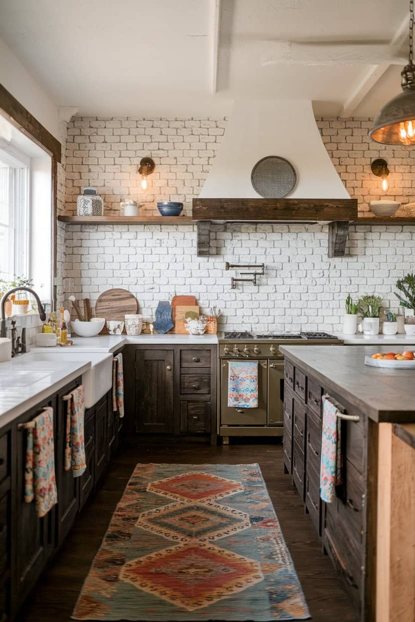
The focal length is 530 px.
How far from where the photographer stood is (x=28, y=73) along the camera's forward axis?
4.56 m

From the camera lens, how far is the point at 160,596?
97.7 inches

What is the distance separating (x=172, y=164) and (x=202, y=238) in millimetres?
925

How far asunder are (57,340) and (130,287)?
1.29 m

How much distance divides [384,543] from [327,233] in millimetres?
4288

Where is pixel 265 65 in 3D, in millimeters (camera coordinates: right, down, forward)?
(466, -1987, 4262)

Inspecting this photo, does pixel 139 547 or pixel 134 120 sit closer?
pixel 139 547

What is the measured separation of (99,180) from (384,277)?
3.33m

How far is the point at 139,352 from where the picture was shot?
16.9ft

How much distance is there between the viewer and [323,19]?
371 centimetres

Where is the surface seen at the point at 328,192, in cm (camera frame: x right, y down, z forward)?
(122, -120, 531)

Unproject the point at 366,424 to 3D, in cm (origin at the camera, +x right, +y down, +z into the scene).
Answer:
(63, 45, 208)

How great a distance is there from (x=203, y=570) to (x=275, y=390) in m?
2.53

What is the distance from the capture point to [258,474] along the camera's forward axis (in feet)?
13.9

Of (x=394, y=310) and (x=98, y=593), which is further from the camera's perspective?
(x=394, y=310)

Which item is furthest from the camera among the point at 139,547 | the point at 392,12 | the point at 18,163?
the point at 18,163

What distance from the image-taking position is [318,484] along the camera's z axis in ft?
9.71

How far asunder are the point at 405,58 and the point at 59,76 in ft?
9.60

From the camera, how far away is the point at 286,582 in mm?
2609

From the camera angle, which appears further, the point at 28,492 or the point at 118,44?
the point at 118,44

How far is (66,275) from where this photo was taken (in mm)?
5785

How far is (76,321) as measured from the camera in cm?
533

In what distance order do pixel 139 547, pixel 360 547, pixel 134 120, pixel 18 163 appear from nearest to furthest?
pixel 360 547 → pixel 139 547 → pixel 18 163 → pixel 134 120
